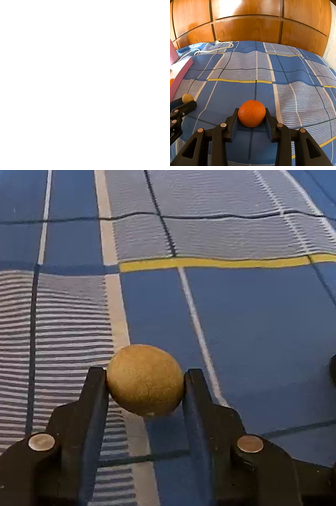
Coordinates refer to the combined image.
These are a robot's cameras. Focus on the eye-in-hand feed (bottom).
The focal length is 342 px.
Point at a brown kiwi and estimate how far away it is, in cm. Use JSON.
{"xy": [145, 380], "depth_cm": 10.9}
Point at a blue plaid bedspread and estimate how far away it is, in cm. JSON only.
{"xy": [230, 235], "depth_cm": 21.8}
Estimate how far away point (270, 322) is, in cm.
17.1
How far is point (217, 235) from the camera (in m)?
0.217
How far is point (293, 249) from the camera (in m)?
0.214
